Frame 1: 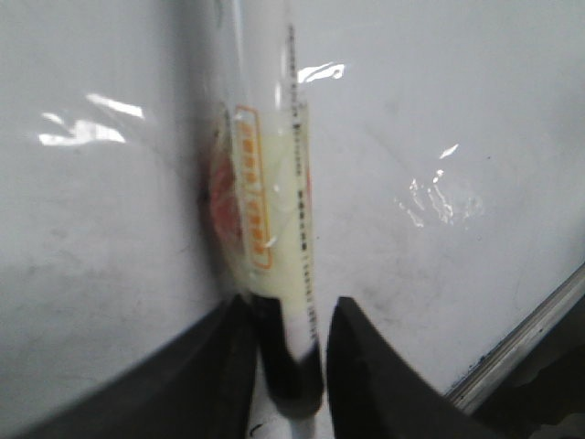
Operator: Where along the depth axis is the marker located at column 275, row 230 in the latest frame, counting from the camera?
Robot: 8.5 centimetres
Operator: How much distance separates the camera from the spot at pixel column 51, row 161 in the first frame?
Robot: 8.5 centimetres
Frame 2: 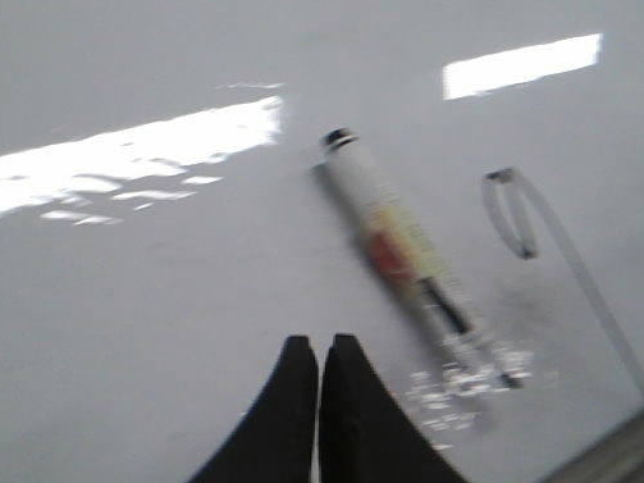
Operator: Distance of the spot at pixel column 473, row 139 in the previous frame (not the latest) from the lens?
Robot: 17.7 centimetres
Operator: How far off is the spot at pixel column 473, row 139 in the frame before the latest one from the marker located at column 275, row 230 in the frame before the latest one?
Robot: 12.1 centimetres
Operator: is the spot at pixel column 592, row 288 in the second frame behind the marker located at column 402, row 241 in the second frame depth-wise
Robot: yes
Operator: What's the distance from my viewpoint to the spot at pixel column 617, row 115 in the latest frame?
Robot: 43.3 centimetres
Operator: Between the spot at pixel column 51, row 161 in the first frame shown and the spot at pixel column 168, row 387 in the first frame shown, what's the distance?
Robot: 4.7 centimetres
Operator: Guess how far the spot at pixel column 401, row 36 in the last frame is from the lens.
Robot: 36.6 centimetres
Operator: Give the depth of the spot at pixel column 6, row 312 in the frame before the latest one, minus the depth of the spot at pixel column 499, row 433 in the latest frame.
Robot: -21.0 centimetres
